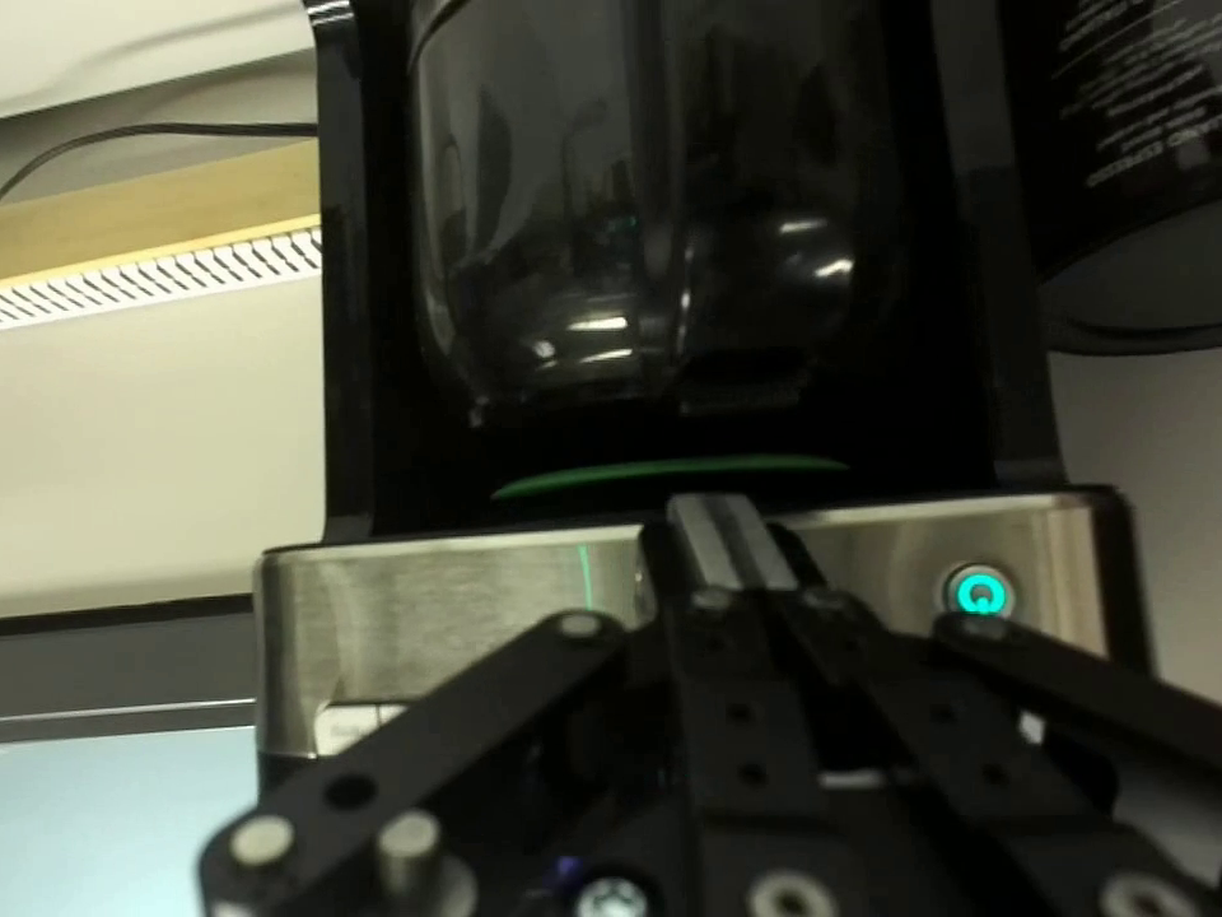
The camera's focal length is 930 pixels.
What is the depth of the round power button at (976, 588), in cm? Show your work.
Physical span ≈ 1.1 cm
Endpoints: (946, 585), (1014, 593)
Apparent span = √((1014 − 946)² + (593 − 585)²) = 68 px
Distance = focal length × physical span / apparent span = 930 × 1.1 / 68 = 15.0 cm
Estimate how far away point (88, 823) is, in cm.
61.7
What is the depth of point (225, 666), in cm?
55.6
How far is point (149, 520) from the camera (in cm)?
59.3
